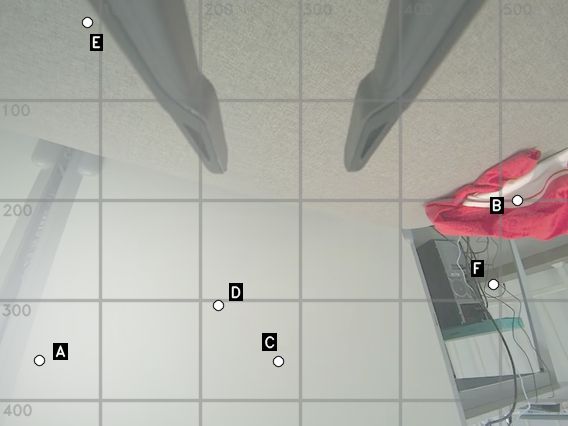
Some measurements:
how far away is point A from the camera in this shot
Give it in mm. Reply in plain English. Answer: 432 mm from the camera.
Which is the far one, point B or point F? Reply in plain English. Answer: I think point F.
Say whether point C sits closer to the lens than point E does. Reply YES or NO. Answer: NO.
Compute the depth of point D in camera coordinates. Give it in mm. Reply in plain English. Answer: Looks like 598 mm.
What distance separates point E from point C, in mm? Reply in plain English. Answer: Just about 619 mm.
